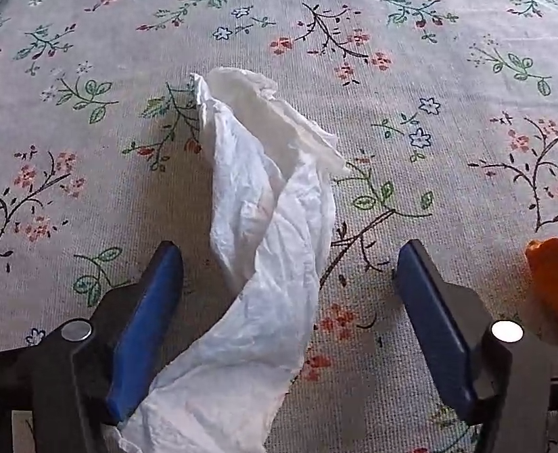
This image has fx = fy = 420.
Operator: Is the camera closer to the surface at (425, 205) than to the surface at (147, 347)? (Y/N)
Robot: N
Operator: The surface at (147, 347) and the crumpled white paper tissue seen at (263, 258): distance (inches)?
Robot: 1.4in
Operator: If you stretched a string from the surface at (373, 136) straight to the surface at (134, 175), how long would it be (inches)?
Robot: 3.5in
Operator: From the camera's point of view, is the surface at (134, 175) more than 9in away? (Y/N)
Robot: N
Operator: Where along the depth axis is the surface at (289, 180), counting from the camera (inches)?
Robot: 4.3in
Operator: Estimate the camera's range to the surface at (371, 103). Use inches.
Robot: 6.1in
